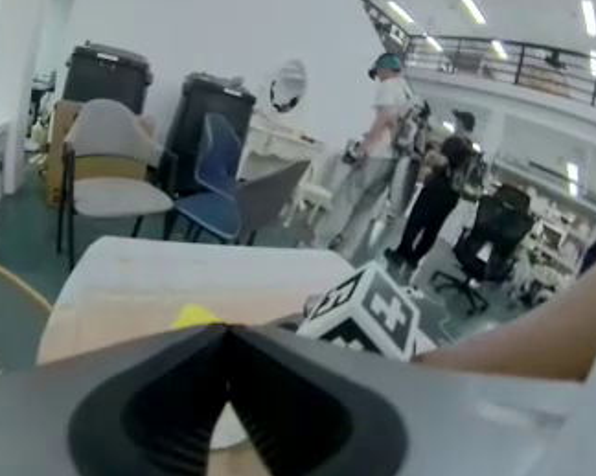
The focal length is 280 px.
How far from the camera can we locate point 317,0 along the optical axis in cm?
239.2

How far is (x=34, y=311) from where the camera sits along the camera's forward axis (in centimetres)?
81.3

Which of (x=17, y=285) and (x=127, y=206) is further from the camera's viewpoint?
(x=127, y=206)

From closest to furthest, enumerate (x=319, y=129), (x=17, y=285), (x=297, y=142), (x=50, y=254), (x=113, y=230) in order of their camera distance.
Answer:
(x=17, y=285)
(x=50, y=254)
(x=113, y=230)
(x=297, y=142)
(x=319, y=129)

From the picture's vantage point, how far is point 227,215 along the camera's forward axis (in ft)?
4.247

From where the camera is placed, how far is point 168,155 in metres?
1.161

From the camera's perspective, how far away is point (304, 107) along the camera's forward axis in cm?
302.2

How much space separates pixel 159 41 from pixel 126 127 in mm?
1405

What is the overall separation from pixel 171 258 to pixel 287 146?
247.3 cm

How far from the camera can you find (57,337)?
0.285 metres

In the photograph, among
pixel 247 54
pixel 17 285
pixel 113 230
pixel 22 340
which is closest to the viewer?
pixel 17 285

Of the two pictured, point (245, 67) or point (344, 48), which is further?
point (344, 48)

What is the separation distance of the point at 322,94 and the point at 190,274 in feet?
10.485

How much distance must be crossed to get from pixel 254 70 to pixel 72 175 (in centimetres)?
227.5

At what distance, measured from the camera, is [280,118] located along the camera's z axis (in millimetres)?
2921

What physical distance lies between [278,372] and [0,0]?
1982 millimetres

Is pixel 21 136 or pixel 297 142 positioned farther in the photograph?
pixel 297 142

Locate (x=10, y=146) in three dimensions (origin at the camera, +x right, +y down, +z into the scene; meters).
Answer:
(-1.672, -0.486, 1.008)

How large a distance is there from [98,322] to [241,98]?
1.899 metres

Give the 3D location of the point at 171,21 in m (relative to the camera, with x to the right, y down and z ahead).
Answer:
(-1.003, -1.867, 1.750)

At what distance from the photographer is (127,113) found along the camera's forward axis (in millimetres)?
1075

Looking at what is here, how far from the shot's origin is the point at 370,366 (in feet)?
0.281

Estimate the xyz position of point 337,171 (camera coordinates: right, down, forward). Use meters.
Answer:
(0.536, -0.853, 3.625)
